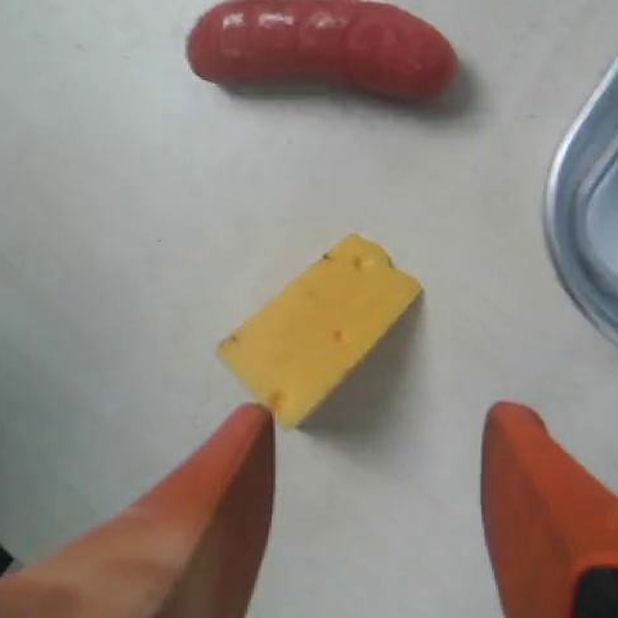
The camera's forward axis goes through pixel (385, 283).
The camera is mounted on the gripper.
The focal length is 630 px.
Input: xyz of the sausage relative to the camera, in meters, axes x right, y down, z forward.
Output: (-0.020, -0.076, 0.208)
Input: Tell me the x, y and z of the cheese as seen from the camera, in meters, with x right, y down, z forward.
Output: (-0.021, 0.015, 0.205)
